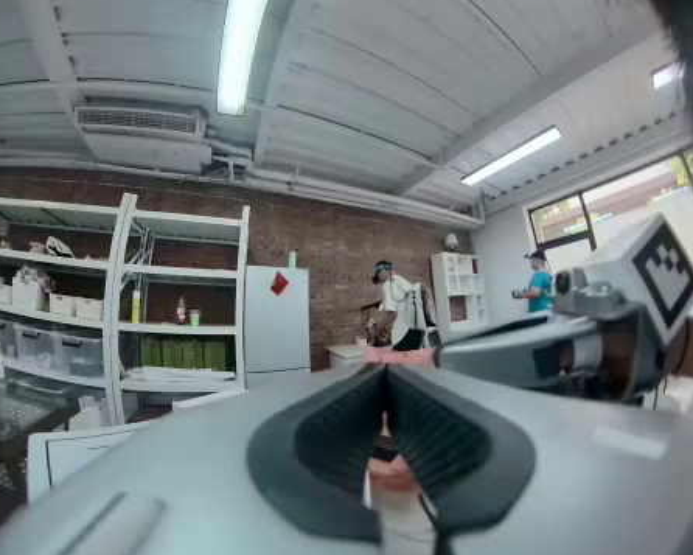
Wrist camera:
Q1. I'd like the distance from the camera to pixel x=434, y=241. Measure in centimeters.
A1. Estimated at 371 centimeters.

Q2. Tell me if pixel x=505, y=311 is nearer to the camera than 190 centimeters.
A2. No.

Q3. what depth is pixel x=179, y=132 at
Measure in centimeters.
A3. 166 centimeters or so.

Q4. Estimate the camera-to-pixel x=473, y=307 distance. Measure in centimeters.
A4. That's 361 centimeters.

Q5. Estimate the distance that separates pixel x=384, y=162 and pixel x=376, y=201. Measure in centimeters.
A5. ~52 centimeters

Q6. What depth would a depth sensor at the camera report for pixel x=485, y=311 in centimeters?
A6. I'd say 362 centimeters.

